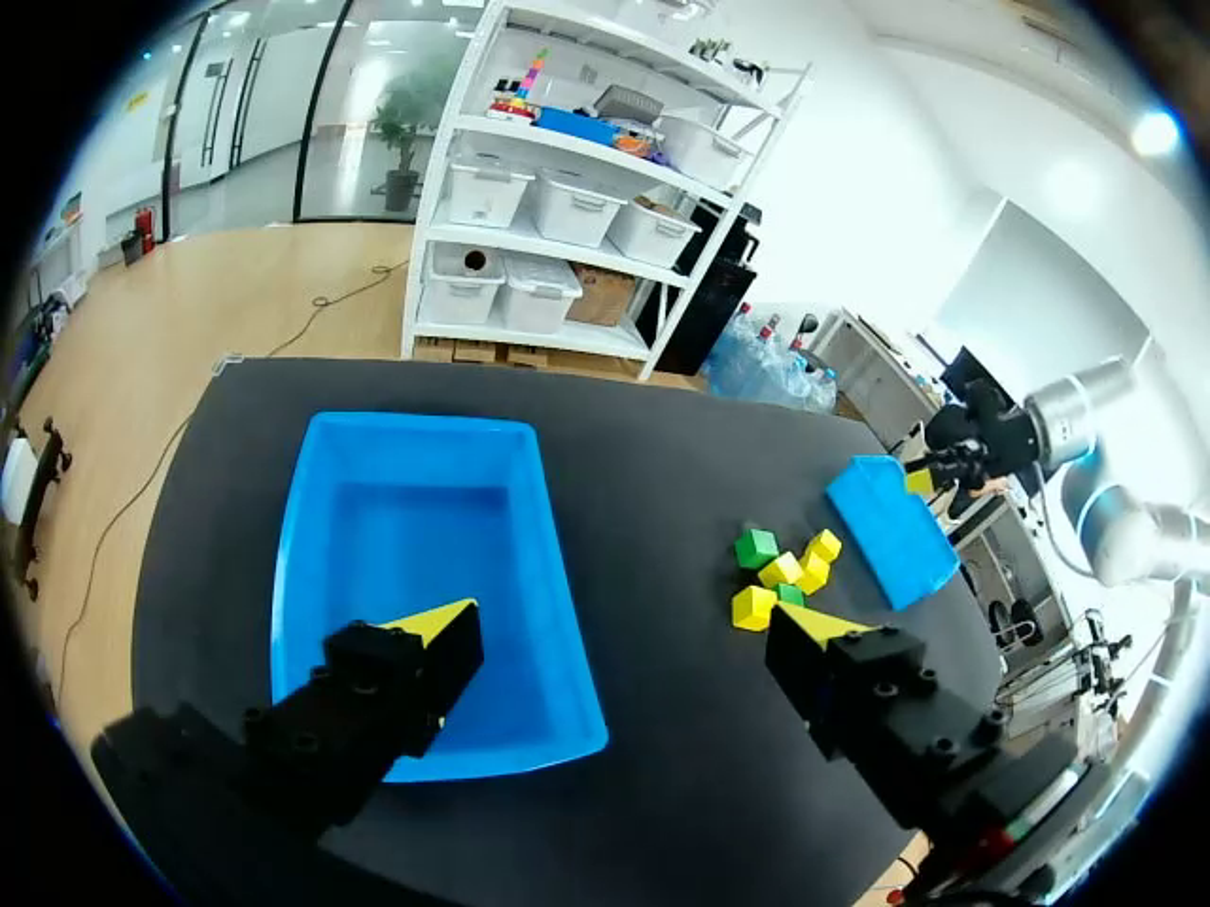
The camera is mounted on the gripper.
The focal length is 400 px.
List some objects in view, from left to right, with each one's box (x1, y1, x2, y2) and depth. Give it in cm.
large blue plastic tray: [270, 412, 607, 782]; 26.6 cm
cardboard box: [412, 336, 454, 363]; 142.6 cm
white storage shelf: [414, 306, 650, 361]; 175.4 cm
white storage shelf: [427, 200, 688, 287]; 119.0 cm
white storage shelf: [456, 113, 730, 206]; 101.1 cm
clear plastic storage box: [501, 253, 582, 334]; 139.8 cm
cardboard box: [565, 263, 635, 327]; 164.9 cm
plastic water bottle: [701, 302, 756, 380]; 189.4 cm
yellow cube: [732, 586, 777, 631]; 31.9 cm
green cube: [734, 529, 779, 571]; 36.6 cm
yellow cube: [758, 552, 802, 590]; 35.9 cm
yellow cube: [796, 548, 830, 595]; 37.4 cm
yellow cube: [807, 529, 841, 563]; 41.1 cm
large blue plastic tray: [826, 455, 959, 610]; 42.3 cm

